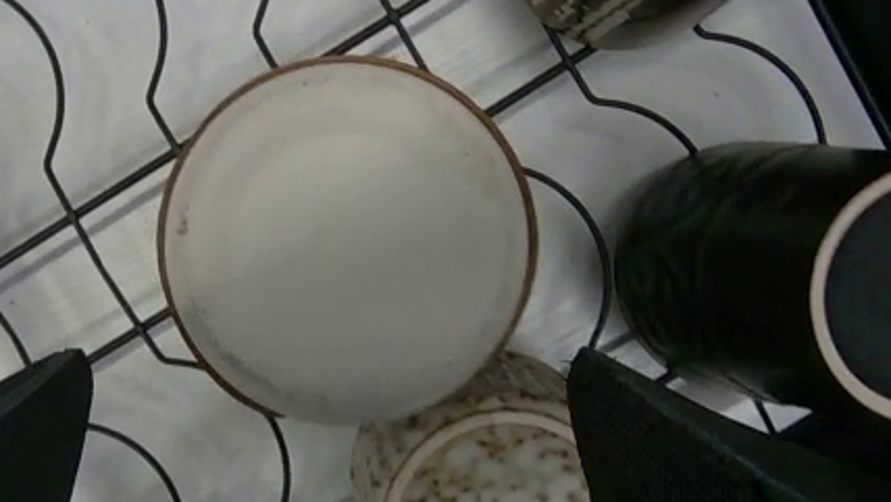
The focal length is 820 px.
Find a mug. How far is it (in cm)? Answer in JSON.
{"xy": [806, 275], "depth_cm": 15.0}
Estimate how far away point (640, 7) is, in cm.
18.8
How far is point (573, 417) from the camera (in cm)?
14.8
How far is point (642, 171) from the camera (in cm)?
24.5
